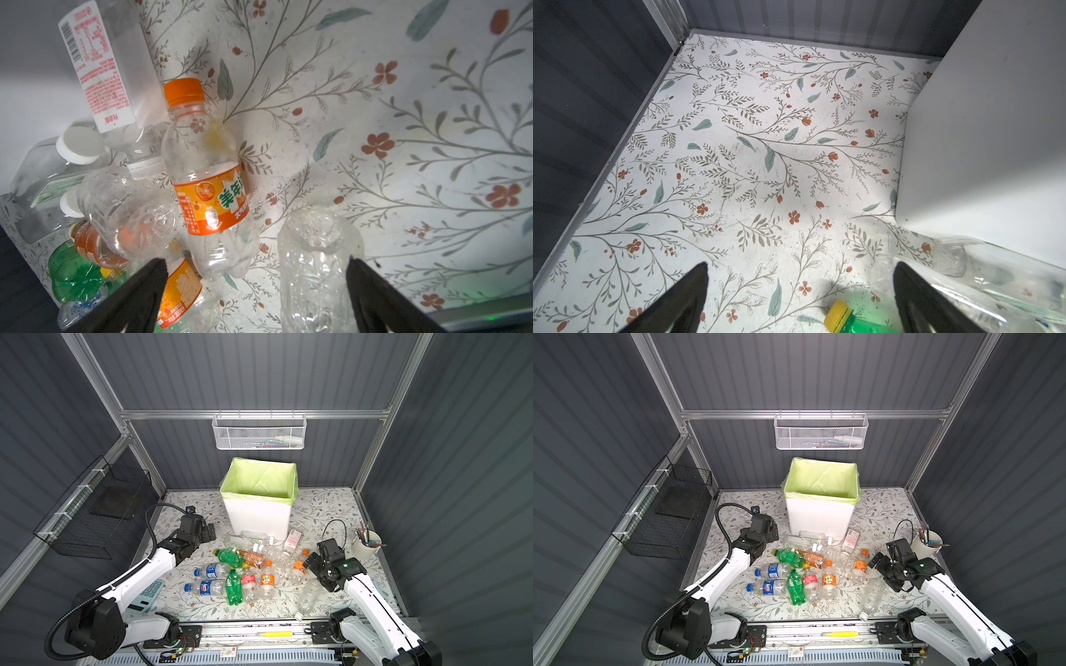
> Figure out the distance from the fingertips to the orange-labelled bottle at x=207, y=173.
0.066 meters
